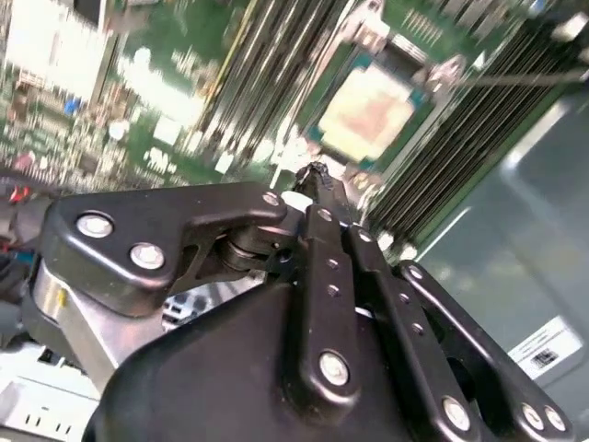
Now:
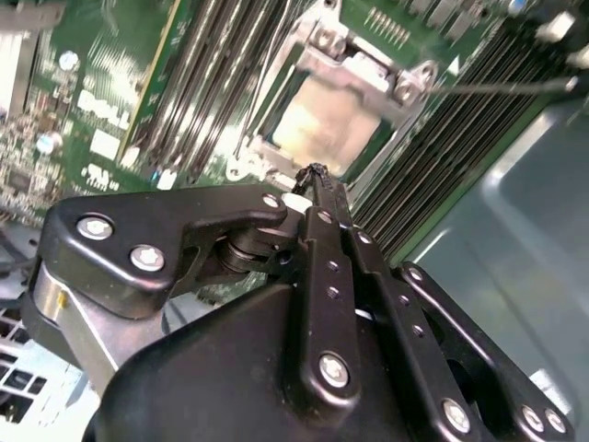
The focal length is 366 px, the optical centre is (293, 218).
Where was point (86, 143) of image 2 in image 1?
[150, 129]
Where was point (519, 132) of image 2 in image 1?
[535, 119]
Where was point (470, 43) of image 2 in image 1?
[494, 41]
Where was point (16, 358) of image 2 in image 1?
hidden
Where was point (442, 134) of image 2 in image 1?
[466, 122]
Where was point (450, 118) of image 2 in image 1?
[474, 107]
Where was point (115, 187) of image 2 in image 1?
[173, 170]
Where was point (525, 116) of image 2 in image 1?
[541, 105]
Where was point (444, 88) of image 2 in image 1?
[469, 81]
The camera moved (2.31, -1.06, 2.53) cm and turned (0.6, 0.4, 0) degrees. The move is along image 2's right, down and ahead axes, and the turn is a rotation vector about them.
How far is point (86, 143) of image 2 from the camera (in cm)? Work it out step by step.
Same point in image 1: (150, 129)
Lens distortion: small
With the camera's turn undone = (150, 129) rotated by (-0.6, -0.4, 0) degrees = (147, 133)
Disparity in x = 147 - 86 = 61 px
Pixels from centre = 147 - 293 = -146 px
Depth = (focal length · move right - pixels from centre · move ahead) / disparity = (366 · 2.31 - (-146) · 2.53) / 61 = (845.46 - (-369.38)) / 61 = 1214.84 / 61 = 19.9 cm
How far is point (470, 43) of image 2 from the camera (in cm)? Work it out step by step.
Same point in image 1: (494, 41)
Lens distortion: small
With the camera's turn undone = (494, 41) rotated by (-0.6, -0.4, 0) degrees = (490, 46)
Disparity in x = 490 - 470 = 20 px
Pixels from centre = 490 - 293 = 197 px
Depth = (focal length · move right - pixels from centre · move ahead) / disparity = (366 · 2.31 - 197 · 2.53) / 20 = (845.46 - 498.41) / 20 = 347.05 / 20 = 17.4 cm
